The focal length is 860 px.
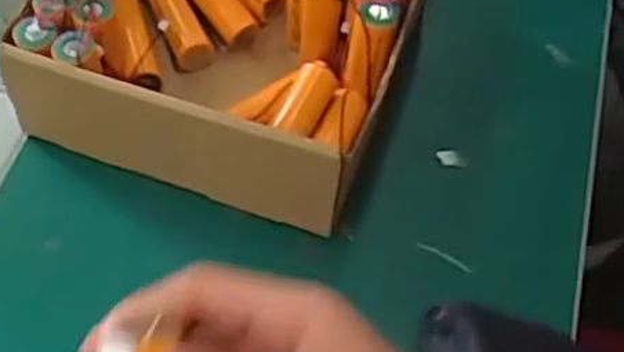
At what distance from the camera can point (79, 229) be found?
16.62 inches

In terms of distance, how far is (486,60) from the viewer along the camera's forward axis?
518 millimetres

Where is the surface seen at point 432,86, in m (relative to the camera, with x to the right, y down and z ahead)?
(0.066, -0.050, 0.498)

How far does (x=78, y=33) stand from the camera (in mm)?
411

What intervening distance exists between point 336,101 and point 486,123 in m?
0.090

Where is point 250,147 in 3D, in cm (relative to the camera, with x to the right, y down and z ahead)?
(-2.9, -1.3, 39.8)

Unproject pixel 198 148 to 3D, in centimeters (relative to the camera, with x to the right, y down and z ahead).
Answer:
(-5.5, -1.3, 41.2)

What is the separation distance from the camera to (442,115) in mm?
494

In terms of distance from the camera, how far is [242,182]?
42.6 cm

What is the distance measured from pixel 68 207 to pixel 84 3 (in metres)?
0.105

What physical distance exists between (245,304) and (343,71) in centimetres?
23.0

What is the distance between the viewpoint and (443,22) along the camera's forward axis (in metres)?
0.532

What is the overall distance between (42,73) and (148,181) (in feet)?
0.271

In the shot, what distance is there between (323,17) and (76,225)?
0.555 feet

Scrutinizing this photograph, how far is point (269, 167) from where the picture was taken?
0.408m

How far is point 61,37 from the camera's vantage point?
0.410 meters

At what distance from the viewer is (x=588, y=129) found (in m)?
0.511

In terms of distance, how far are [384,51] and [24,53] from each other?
17.8 centimetres
